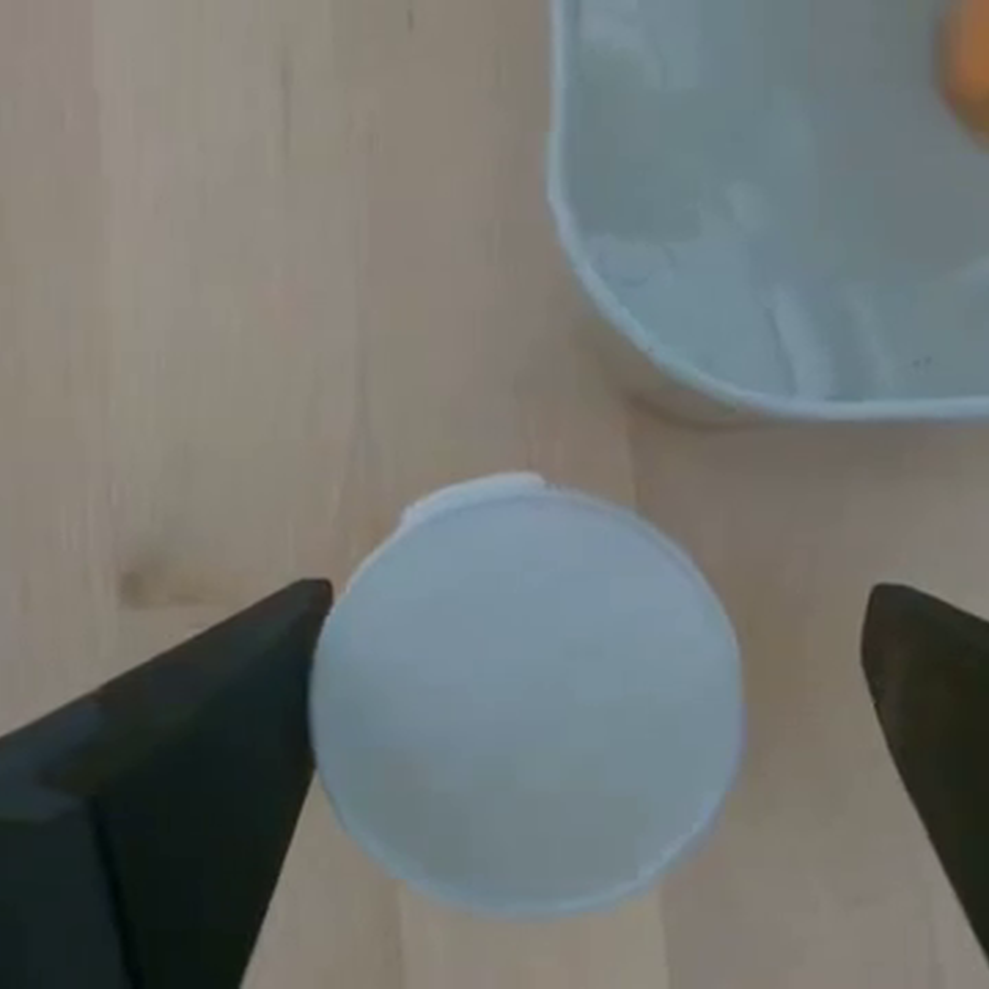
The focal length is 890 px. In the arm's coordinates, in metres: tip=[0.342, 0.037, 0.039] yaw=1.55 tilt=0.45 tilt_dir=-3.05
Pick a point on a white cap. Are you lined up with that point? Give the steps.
White cap: pixel (526, 696)
Spot straight below the gripper: (601, 641)
Error right in the image: about -0.008 m
Error up in the image: about -0.004 m
Image right, in the arm's axes = (cos(yaw), sin(yaw)) = (cos(1.55), sin(1.55)) = (0.021, 1.000)
Image up, in the arm's axes = (-sin(yaw), cos(yaw)) = (-1.000, 0.021)
Move = error right * image right + error up * image up = -0.008 * (0.021, 1.000) + (-0.004) * (-1.000, 0.021) = (0.004, -0.008) m
Goal = tip + move = (0.342, 0.037) + (0.004, -0.008) = (0.346, 0.029) m
Length of the move = sqrt(0.004^2 + (-0.008)^2) = 0.009 m
Lined up (within 0.02 m)? 0.009 < 0.02, so yes
